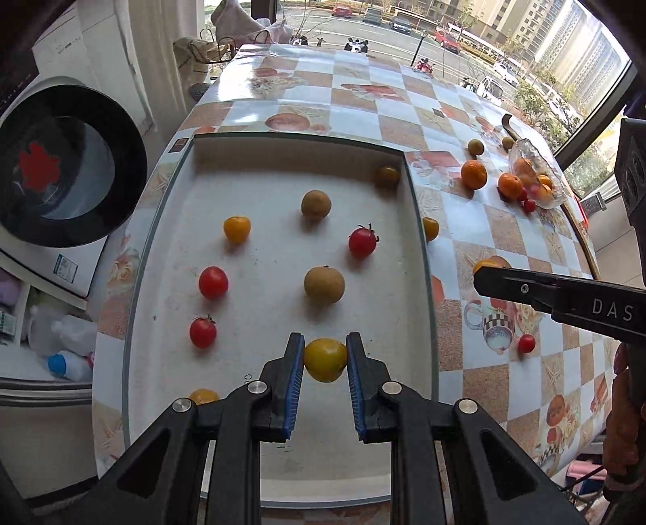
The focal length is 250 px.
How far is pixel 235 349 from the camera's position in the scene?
162mm

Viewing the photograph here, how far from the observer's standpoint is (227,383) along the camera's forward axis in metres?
0.152

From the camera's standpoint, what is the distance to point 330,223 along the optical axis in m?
0.208

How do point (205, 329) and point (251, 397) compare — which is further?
point (205, 329)

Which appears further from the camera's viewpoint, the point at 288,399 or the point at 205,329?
the point at 205,329

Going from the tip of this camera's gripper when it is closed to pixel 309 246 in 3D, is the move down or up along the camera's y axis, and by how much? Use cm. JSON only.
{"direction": "up", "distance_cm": 5.9}

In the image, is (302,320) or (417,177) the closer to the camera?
(302,320)

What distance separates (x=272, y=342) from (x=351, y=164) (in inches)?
7.08

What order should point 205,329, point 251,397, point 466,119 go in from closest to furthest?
point 251,397, point 205,329, point 466,119

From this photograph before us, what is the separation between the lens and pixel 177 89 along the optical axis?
2.154ft

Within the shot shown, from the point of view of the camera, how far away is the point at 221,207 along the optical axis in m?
0.201

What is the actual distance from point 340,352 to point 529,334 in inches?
9.59

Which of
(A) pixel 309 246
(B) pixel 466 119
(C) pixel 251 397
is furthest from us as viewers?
(B) pixel 466 119

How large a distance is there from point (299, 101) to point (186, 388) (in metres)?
0.348

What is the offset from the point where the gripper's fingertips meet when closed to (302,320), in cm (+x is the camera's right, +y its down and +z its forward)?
(-1.6, -0.3, 4.5)

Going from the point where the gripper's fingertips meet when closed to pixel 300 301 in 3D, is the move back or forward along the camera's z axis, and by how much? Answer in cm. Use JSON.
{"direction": "forward", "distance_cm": 5.0}

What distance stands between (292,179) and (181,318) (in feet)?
0.511

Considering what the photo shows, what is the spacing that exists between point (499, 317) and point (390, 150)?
19.9cm

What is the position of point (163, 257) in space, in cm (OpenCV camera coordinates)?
(-13.3, -1.5, 17.3)

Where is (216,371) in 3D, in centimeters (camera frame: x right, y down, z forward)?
(-7.6, 6.7, 15.4)

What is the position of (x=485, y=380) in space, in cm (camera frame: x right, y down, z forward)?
(14.8, 9.7, 18.2)

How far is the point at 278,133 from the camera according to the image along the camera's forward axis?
0.201 m

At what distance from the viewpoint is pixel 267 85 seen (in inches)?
11.27

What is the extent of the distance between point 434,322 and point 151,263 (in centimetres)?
21.0

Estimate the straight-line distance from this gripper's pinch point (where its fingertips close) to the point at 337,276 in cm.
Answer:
5.2

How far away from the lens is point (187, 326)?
0.533ft

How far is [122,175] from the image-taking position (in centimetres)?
38.5
